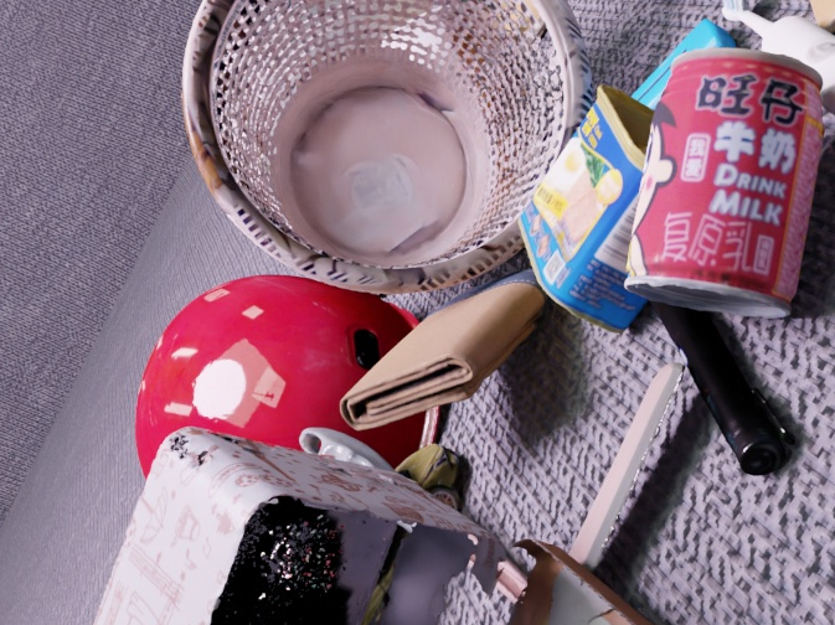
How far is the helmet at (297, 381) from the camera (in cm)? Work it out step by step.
Edge pixels: (134, 427), (434, 419)
Physical span: about 20.0 cm
Span in pixels = sqrt((434 - 134)^2 + (427 - 419)^2) = 300 px
Focal length: about 1140 px
Distance = focal length * physical span / span in pixels = 1140 * 20.0 / 300 = 76.0 cm
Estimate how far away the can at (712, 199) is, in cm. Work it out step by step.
Edge pixels: (753, 50), (707, 310)
Physical span: about 10.4 cm
Span in pixels = sqrt((753 - 707)^2 + (310 - 50)^2) = 264 px
Distance = focal length * physical span / span in pixels = 1140 * 10.4 / 264 = 44.9 cm
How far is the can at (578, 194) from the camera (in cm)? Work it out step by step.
Edge pixels: (607, 87), (600, 327)
Physical span: about 11.8 cm
Span in pixels = sqrt((607 - 600)^2 + (327 - 87)^2) = 240 px
Distance = focal length * physical span / span in pixels = 1140 * 11.8 / 240 = 56.0 cm
